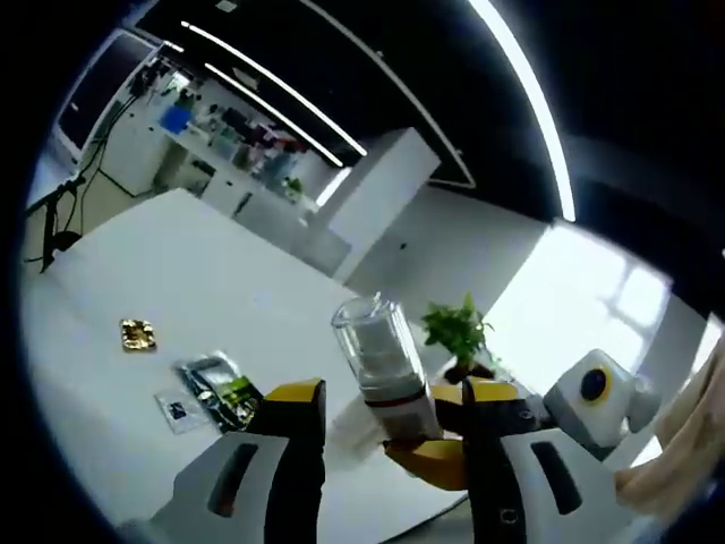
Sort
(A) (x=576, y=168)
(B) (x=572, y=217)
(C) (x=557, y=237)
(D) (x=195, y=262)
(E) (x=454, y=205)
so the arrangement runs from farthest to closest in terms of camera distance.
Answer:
1. (E) (x=454, y=205)
2. (C) (x=557, y=237)
3. (B) (x=572, y=217)
4. (A) (x=576, y=168)
5. (D) (x=195, y=262)

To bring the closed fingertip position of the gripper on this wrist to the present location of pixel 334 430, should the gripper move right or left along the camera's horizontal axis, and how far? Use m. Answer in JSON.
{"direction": "left", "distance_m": 0.086}

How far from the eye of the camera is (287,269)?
3.055 feet

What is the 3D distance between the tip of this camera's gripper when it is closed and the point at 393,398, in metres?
0.035

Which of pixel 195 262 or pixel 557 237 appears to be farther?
pixel 557 237

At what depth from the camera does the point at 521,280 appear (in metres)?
2.256

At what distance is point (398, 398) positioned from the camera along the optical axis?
90 mm

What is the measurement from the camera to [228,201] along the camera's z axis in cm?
174.0

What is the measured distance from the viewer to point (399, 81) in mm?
1960

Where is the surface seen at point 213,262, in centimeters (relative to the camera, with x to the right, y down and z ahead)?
(-47.9, -4.6, 53.8)

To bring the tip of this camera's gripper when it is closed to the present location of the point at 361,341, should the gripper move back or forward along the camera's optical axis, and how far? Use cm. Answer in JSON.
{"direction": "back", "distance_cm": 3.8}

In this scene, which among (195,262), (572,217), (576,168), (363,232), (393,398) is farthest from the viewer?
(363,232)

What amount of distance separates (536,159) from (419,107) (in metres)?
1.466

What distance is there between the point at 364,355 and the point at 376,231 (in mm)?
3007

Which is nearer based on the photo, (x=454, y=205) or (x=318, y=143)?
(x=454, y=205)

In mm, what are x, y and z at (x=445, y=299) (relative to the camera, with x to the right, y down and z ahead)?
(683, 239, 2715)

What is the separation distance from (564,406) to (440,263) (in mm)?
2901

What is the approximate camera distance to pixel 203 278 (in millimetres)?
452

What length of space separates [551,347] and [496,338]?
0.585 metres

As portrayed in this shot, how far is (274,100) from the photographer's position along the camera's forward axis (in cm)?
390.8

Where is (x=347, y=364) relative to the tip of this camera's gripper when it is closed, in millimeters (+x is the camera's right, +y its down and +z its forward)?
(-105, 183, 501)

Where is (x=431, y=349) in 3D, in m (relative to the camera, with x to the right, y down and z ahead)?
(0.206, 0.327, 1.069)

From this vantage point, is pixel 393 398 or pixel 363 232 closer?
pixel 393 398

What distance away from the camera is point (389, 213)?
2960mm

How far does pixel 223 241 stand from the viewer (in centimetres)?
67.8

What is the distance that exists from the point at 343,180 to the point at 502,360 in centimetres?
280.1

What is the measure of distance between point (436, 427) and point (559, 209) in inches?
120.38
